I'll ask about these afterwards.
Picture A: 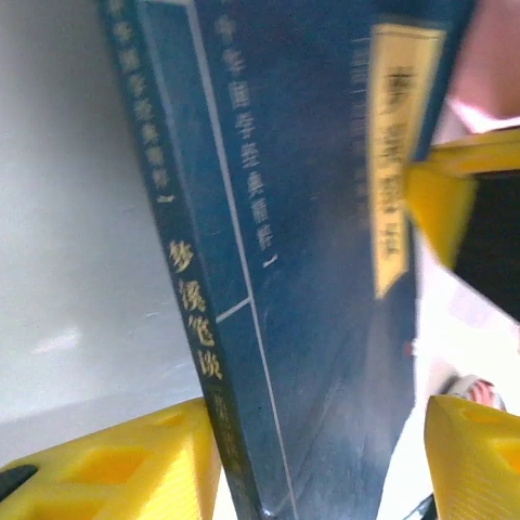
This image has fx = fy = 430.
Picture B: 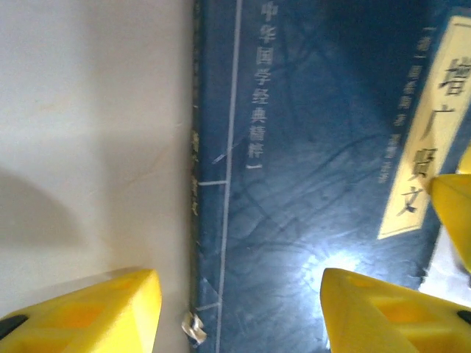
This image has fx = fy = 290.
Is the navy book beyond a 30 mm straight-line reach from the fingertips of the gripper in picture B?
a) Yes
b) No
a
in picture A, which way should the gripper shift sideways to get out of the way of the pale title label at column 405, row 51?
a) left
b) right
a
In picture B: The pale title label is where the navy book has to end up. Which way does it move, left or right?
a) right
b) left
a
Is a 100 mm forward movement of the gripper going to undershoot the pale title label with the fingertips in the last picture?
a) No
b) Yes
a
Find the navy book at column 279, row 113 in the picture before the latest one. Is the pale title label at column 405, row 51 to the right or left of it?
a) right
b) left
a
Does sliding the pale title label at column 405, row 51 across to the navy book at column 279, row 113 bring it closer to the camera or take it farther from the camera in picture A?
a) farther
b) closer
b
